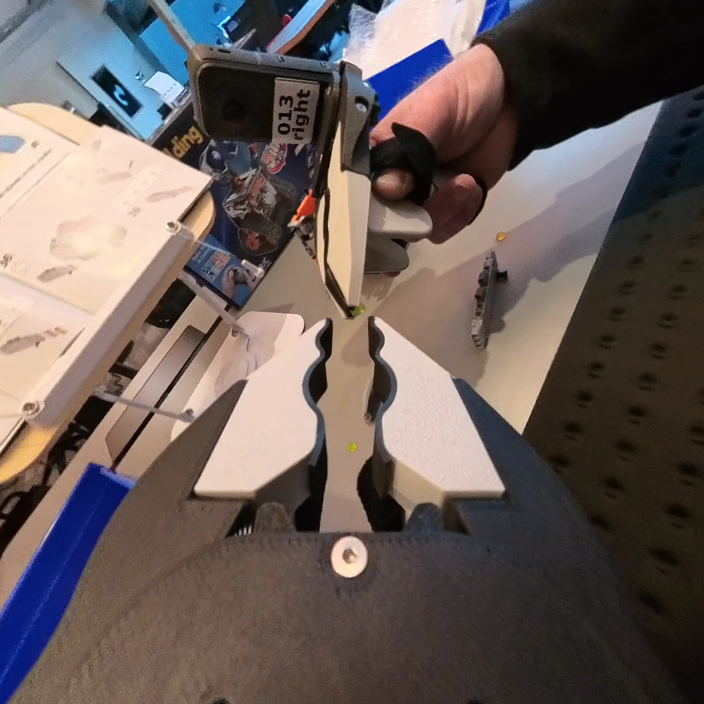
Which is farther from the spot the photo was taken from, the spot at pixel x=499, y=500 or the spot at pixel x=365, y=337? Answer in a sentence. Checking the spot at pixel x=499, y=500 against the spot at pixel x=365, y=337, the farther from the camera turns out to be the spot at pixel x=365, y=337.
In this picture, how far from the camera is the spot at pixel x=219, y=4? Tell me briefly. The depth of the spot at pixel x=219, y=4 is 179.4 in.
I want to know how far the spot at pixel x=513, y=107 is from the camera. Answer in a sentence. The camera sees the spot at pixel x=513, y=107 at a depth of 7.5 in.
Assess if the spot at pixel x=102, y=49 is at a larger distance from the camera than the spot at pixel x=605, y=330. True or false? true
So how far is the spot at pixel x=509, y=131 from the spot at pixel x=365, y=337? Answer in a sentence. The distance of the spot at pixel x=509, y=131 from the spot at pixel x=365, y=337 is about 8.1 in.
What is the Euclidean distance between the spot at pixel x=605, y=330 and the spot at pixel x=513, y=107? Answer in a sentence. The spot at pixel x=605, y=330 and the spot at pixel x=513, y=107 are 6.2 in apart.
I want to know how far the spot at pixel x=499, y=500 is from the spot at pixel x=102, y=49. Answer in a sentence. The vector from the spot at pixel x=499, y=500 to the spot at pixel x=102, y=49 has a length of 312.3 in.
